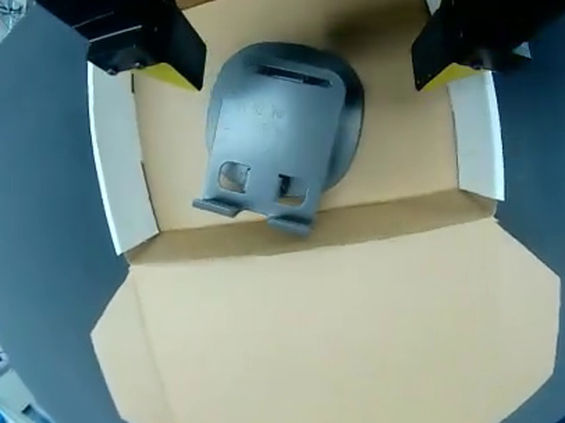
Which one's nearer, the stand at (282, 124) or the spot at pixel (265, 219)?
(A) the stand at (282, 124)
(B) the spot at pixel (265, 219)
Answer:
A
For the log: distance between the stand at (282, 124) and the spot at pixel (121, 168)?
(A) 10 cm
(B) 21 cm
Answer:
A
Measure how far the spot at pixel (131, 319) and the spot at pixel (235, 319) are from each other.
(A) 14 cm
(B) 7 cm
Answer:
B
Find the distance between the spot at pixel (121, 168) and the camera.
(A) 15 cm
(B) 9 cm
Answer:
A
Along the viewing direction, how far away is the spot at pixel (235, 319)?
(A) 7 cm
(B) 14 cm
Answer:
B
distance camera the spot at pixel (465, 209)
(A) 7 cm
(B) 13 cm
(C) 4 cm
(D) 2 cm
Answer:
B
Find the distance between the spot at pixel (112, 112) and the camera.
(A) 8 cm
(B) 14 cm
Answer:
B
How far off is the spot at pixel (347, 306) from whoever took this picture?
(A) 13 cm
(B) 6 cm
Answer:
A
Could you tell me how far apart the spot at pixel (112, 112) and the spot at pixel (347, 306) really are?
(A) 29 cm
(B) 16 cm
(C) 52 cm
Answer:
B
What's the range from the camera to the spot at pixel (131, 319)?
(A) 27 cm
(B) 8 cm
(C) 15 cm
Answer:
C
